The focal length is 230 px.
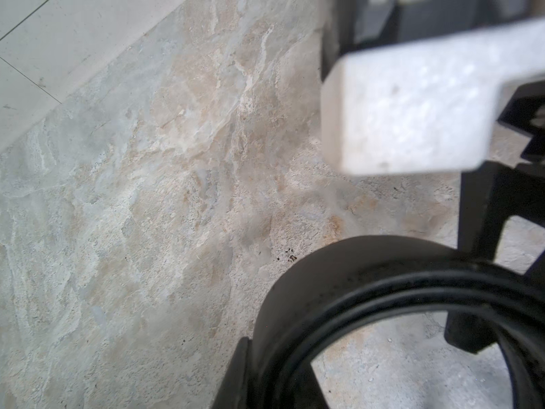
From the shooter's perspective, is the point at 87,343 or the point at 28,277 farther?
the point at 28,277

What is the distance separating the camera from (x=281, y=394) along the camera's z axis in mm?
60

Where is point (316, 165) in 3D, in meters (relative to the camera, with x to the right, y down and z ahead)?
(0.040, -0.032, 0.210)

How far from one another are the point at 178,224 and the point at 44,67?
1.064 ft

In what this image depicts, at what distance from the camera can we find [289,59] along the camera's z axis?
0.849 ft

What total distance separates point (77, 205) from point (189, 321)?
0.649ft

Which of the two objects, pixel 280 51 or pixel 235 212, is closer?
pixel 235 212

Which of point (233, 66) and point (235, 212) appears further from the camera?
point (233, 66)

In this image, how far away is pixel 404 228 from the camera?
17.5cm

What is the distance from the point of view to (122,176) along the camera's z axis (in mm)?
264

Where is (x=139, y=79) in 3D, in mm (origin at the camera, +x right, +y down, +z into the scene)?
(-179, -156, 313)

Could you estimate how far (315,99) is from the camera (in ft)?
0.765

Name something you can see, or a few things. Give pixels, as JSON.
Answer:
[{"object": "belt", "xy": [307, 276]}]

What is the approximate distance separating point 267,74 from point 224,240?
0.178m

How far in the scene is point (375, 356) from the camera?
15.3cm

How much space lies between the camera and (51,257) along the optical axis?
0.251 meters

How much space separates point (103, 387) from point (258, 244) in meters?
0.175

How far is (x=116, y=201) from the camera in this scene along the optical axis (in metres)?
0.254
